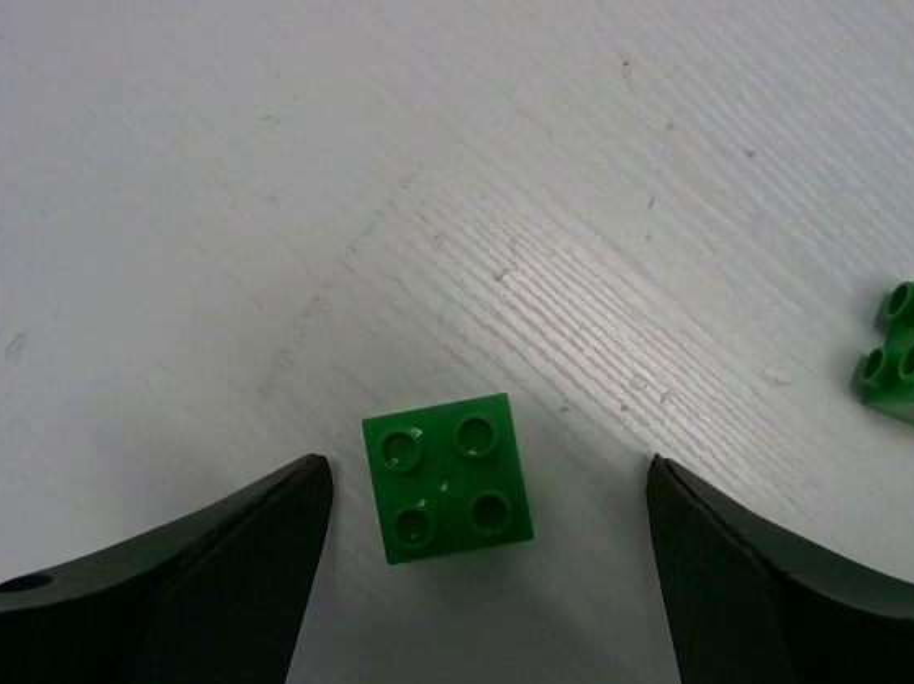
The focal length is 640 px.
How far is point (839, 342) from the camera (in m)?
0.151
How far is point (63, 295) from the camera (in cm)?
15.5
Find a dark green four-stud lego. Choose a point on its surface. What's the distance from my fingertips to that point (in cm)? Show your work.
Where the fingertips would meet: at (489, 473), depth ≈ 14.9 cm
Dark green four-stud lego: at (444, 462), depth ≈ 13.4 cm
Forward = object depth - fingertip depth = 13.4 - 14.9 = -1.5 cm
Right of the fingertips ≈ -0.9 cm
Down from the fingertips ≈ -0.4 cm
Total distance = √(forward² + right² + down²) = √((-1.5)² + (-0.9)² + (-0.4)²) = 1.8 cm
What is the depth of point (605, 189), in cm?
15.2
